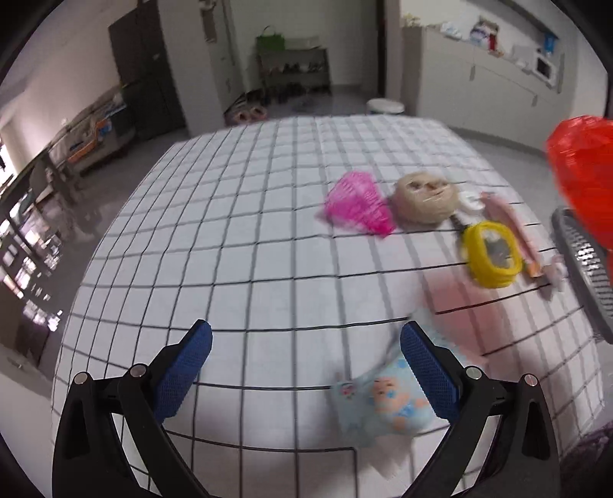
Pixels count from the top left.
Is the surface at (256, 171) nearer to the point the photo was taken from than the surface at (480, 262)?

no

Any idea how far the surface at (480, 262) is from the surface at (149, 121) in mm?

3082 millimeters

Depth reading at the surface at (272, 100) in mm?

Around 2219 millimeters.

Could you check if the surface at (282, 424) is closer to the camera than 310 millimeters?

yes

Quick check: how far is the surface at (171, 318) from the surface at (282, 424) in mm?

It's about 136 millimeters.

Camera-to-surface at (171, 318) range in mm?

About 187 millimeters.

